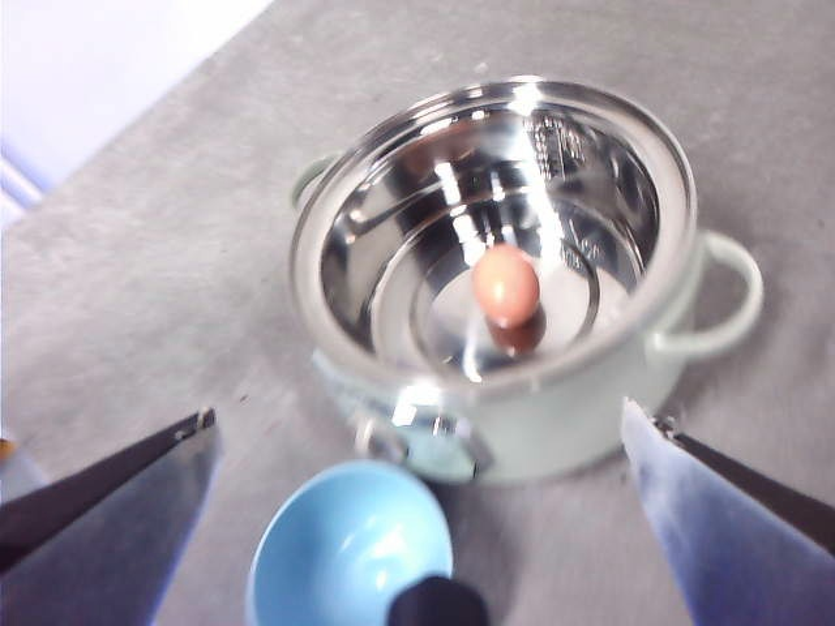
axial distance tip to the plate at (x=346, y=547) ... 182 mm.
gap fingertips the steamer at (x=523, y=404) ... 156 mm.
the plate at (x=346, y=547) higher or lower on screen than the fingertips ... Lower.
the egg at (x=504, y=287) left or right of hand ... Right.
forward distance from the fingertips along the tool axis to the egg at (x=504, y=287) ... 232 mm.
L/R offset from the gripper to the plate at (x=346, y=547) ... Left by 52 mm.
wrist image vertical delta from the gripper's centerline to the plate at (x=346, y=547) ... Down by 205 mm.
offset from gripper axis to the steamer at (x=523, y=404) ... Right by 46 mm, down by 71 mm.
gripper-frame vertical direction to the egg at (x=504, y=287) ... Down.
